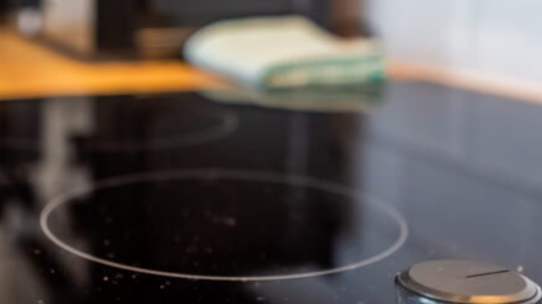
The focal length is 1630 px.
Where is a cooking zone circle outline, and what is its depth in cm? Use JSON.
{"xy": [238, 177], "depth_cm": 77.3}
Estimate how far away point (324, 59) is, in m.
1.070
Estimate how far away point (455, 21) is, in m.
1.149
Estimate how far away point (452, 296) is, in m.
0.525
